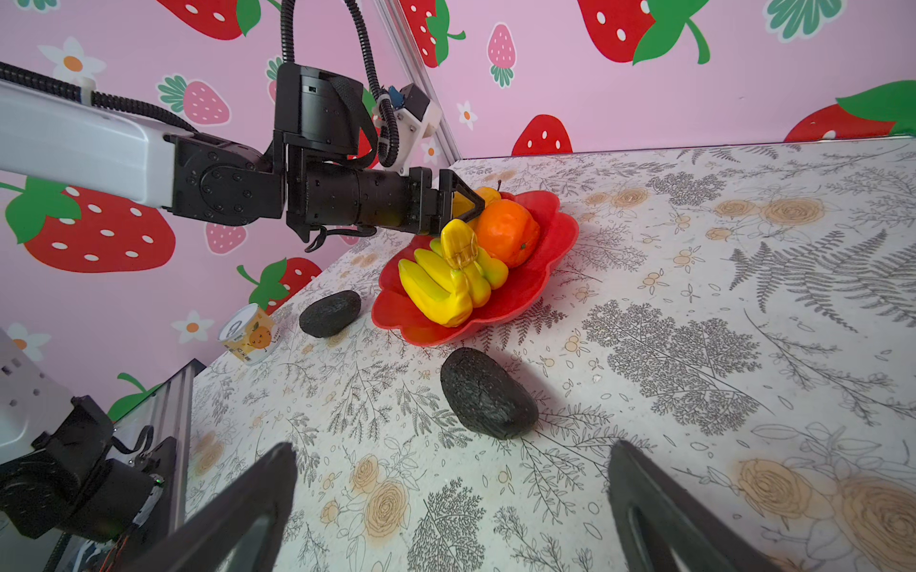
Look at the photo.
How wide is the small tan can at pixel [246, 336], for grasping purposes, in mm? 81 millimeters
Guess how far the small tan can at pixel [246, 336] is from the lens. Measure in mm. 499 millimeters
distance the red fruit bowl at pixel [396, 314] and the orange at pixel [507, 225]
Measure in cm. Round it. 16 centimeters
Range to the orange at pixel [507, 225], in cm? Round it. 34 centimeters
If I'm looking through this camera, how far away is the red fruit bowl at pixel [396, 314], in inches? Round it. 15 inches
